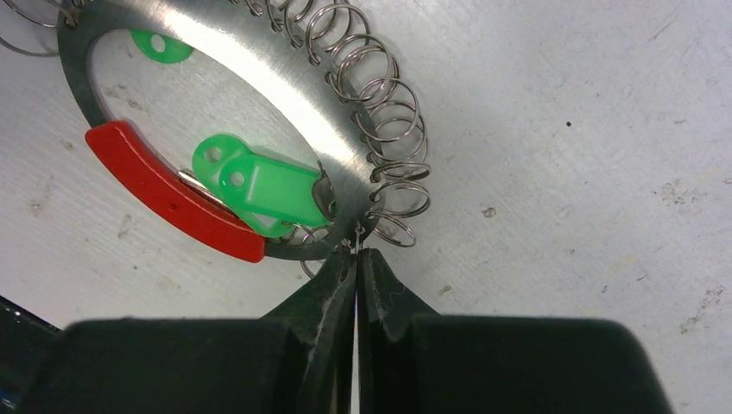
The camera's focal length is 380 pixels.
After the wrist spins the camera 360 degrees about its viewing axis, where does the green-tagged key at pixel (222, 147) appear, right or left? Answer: Left.
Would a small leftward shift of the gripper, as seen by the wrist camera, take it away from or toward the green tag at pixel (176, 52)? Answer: Toward.
